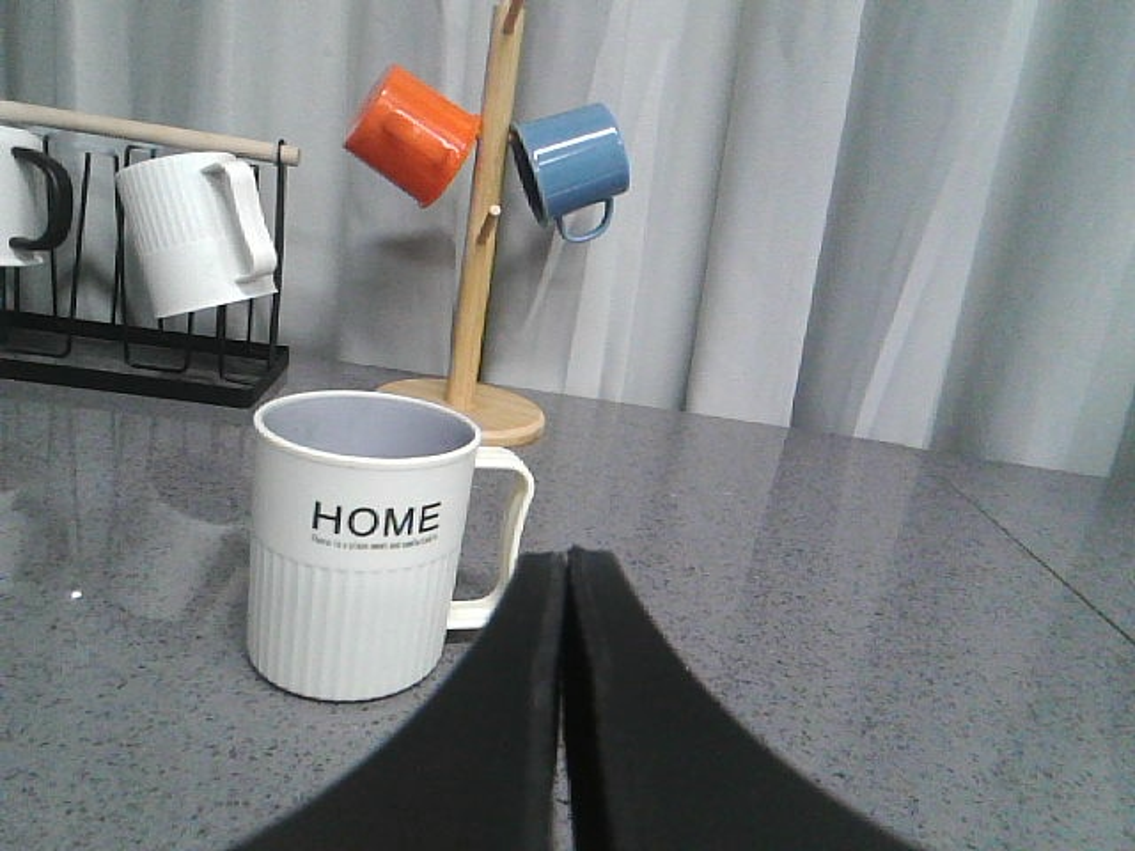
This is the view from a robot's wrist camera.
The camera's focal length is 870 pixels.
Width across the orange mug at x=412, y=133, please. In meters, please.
0.074 m
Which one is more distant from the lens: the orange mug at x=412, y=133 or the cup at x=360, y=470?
the orange mug
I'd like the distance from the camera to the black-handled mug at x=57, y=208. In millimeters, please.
593 mm
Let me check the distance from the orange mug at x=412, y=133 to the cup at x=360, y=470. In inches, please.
14.3 in
